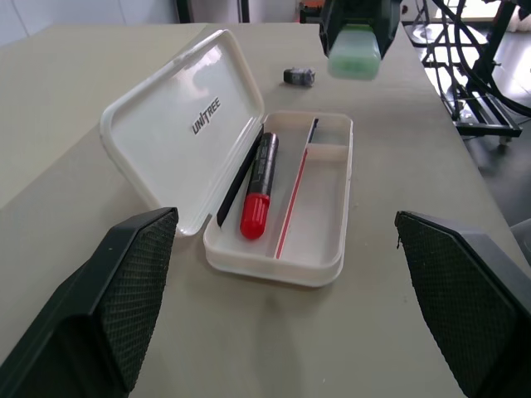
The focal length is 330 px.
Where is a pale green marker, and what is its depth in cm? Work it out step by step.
Position in the image: (354, 58)
Edge pixels: (331, 50), (379, 54)
Size in pixels = sqrt((379 - 331)^2 + (54 - 50)^2) = 48 px
Actual size: about 3.4 cm
Distance from the camera = focal length * actual size / size in pixels = 330 * 3.4 / 48 = 23.4 cm
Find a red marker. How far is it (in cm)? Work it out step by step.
Position in the image: (262, 173)
Edge pixels: (249, 184), (271, 188)
Size in pixels = sqrt((271 - 249)^2 + (188 - 184)^2) = 22 px
Actual size: about 1.7 cm
Distance from the camera = focal length * actual size / size in pixels = 330 * 1.7 / 22 = 25.5 cm
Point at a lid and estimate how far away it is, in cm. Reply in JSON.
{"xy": [179, 134], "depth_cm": 21.3}
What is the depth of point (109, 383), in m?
0.065
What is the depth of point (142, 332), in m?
0.074
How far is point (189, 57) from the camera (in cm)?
22.5
